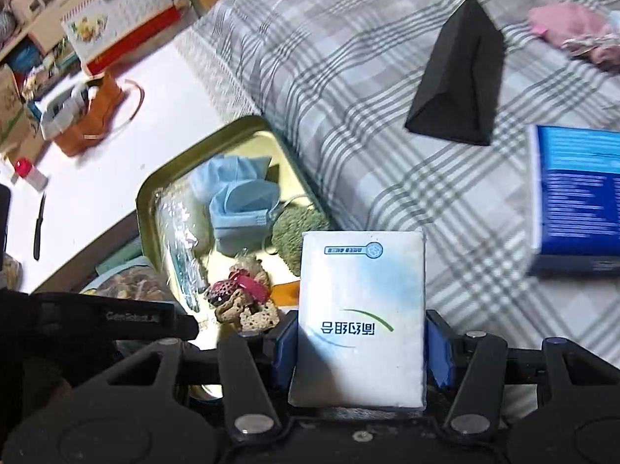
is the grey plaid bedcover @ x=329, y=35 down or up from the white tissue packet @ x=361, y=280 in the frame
up
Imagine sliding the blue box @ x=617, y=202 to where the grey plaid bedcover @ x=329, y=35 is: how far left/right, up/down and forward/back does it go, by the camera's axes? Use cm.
left 20.0 cm, up 21.6 cm, forward 20.8 cm
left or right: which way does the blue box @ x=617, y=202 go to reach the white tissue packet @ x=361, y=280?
left
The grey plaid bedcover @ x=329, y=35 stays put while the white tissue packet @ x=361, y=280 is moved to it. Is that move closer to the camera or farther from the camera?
farther
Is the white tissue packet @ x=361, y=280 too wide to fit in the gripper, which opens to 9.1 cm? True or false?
false
